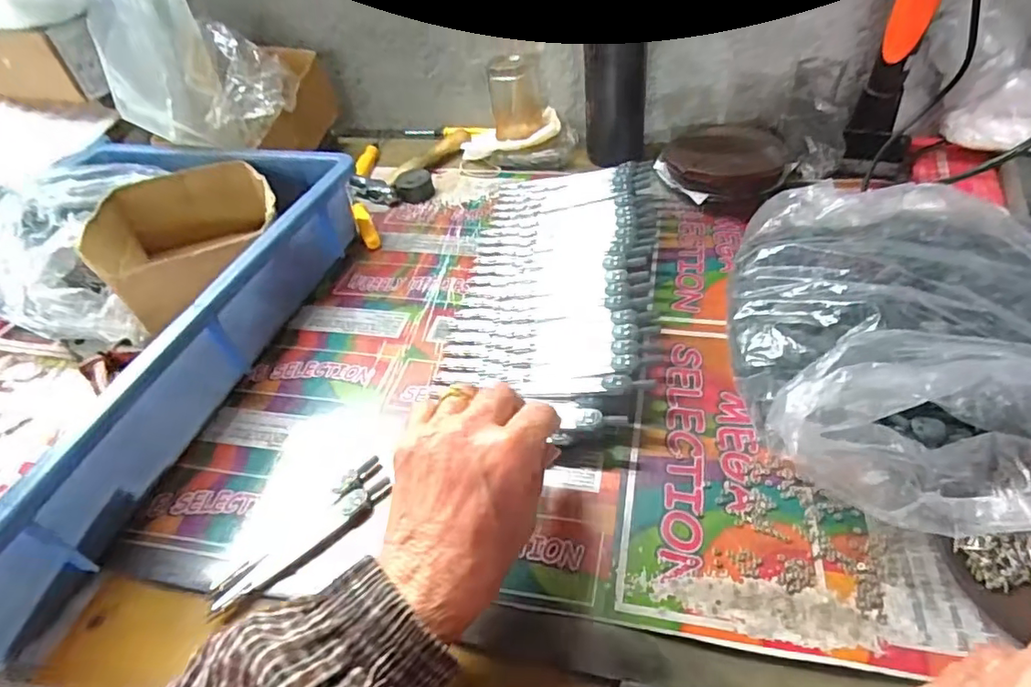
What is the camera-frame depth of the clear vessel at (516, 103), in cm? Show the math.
Opposite edges: (512, 54), (523, 139)
Real span parallel to the image plane ≈ 9.9 cm
Apparent span = √((523 - 512)² + (139 - 54)²) = 86 px
Focal length ≈ 550 px
Depth = focal length · real span / apparent span = 550 · 9.9 / 86 = 63.3 cm
